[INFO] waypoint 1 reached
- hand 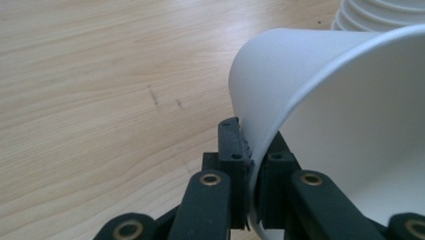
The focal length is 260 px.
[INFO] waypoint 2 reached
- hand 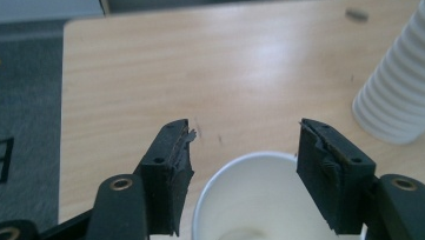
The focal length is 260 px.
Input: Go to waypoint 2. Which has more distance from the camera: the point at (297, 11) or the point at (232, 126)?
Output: point at (297, 11)
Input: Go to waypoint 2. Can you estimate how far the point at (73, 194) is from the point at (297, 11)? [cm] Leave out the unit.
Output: 49.6
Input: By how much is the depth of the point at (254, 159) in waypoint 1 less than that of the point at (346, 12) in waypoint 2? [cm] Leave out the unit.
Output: 44.1
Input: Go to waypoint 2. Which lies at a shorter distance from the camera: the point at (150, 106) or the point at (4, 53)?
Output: point at (150, 106)
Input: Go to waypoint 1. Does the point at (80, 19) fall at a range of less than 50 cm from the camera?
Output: yes
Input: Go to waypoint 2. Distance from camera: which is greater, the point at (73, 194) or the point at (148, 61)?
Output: point at (148, 61)
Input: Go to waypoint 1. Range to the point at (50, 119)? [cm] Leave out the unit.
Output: 24.3
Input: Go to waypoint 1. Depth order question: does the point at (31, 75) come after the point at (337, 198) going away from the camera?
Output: yes
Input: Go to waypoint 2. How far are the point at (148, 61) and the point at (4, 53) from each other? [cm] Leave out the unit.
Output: 133.3
